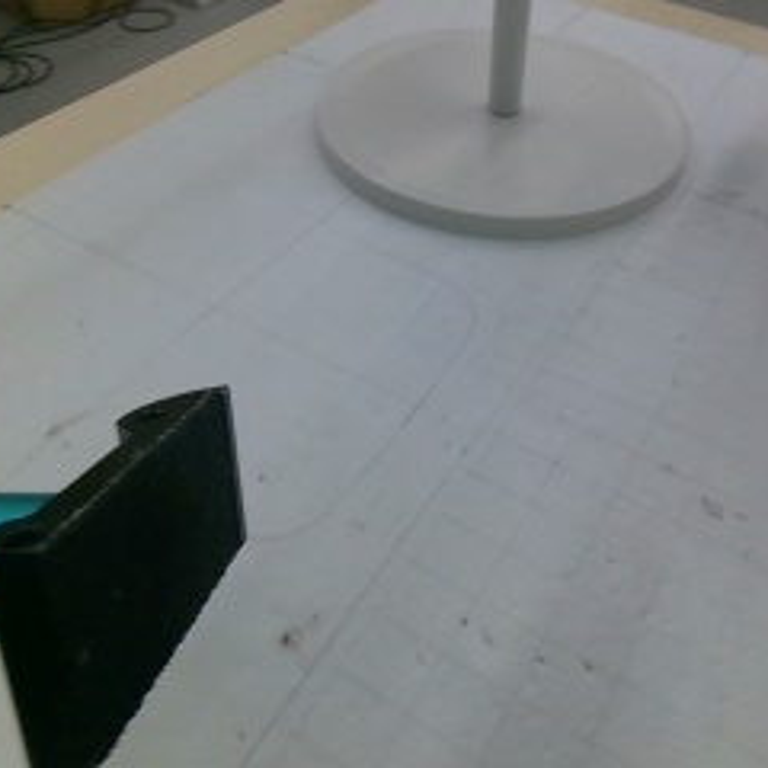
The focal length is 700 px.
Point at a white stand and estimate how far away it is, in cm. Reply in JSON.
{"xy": [552, 168], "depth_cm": 35.5}
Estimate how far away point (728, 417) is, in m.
0.269
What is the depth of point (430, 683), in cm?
19.5
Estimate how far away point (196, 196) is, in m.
0.341
